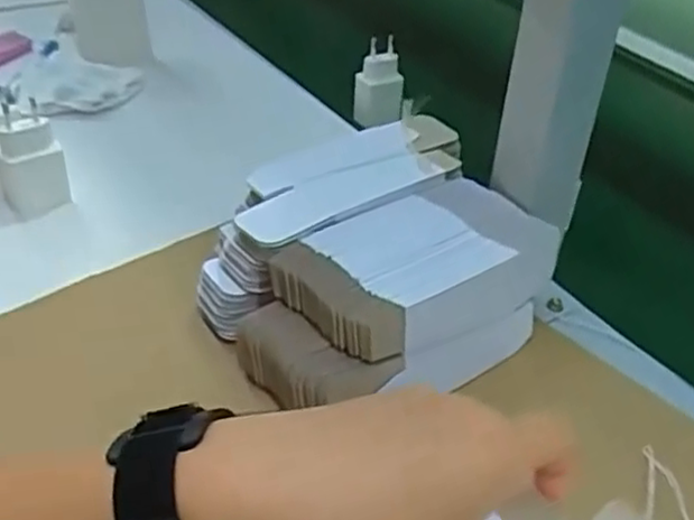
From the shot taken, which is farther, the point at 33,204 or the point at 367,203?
the point at 33,204

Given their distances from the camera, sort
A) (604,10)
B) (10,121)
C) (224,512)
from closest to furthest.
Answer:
(224,512)
(604,10)
(10,121)

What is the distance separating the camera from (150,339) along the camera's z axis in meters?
0.489

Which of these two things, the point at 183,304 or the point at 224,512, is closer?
the point at 224,512

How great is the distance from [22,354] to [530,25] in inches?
13.90

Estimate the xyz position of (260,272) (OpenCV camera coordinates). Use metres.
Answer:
(-0.048, 0.008, 0.453)

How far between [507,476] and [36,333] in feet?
1.077

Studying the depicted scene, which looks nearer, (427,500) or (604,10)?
(427,500)

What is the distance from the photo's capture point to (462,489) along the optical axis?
0.813ft

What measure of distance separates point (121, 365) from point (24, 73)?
0.328 metres

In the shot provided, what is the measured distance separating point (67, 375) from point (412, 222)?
0.745 feet

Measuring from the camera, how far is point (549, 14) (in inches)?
17.13

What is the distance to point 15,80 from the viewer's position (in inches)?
27.46

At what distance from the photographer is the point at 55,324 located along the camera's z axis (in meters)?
0.488

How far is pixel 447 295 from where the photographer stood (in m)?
0.421

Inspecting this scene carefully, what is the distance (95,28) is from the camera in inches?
33.59

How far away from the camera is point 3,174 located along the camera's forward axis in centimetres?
56.2

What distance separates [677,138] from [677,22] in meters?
0.577

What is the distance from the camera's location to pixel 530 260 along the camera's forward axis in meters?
0.457

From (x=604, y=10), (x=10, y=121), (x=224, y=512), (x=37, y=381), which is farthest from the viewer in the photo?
(x=10, y=121)

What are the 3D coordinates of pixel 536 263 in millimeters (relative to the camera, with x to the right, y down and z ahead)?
(114, 2, 465)

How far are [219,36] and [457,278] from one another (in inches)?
23.50

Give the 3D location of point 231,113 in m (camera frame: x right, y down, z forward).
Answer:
(-0.107, -0.138, 0.761)
